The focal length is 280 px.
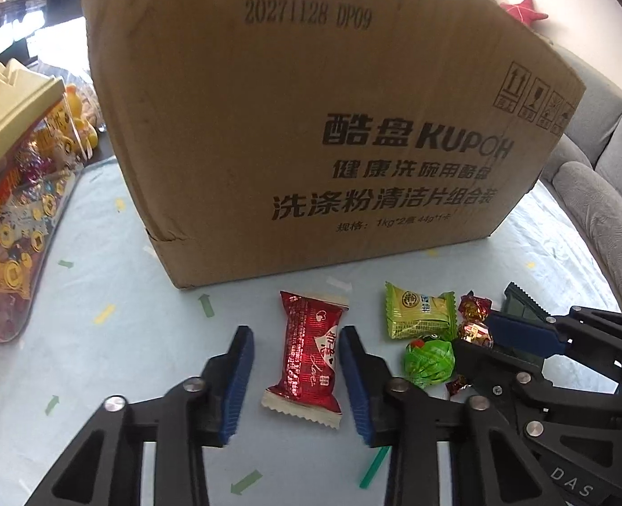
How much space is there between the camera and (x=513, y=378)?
8.3cm

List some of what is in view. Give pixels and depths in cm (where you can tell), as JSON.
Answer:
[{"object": "red candy packet", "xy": [310, 352], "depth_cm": 10.8}, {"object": "grey sofa", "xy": [604, 182]}, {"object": "yellow-green packet", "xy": [418, 317], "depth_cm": 13.0}, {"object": "green lollipop", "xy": [429, 357], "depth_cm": 10.7}, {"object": "big cardboard box", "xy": [321, 128], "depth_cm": 8.0}]

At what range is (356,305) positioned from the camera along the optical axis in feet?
0.474

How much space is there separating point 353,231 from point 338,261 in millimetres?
26

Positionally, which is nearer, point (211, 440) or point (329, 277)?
point (211, 440)

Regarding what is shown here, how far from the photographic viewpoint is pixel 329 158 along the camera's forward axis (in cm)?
9.1

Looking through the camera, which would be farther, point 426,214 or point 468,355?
point 426,214

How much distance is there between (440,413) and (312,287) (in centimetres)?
9.4

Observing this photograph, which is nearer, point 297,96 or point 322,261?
point 297,96

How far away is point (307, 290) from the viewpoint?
14.7cm

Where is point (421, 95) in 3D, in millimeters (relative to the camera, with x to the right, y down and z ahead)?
(38, -53, 76)

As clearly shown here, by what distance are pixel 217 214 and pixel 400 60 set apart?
8.2cm

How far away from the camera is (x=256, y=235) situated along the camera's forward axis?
0.379ft

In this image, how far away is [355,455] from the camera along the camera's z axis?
96 millimetres

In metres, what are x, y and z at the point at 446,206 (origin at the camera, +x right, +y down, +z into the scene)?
(0.074, -0.026, 0.135)

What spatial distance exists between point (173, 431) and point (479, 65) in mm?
147

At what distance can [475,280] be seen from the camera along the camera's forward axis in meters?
0.165

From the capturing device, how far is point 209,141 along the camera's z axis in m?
0.073
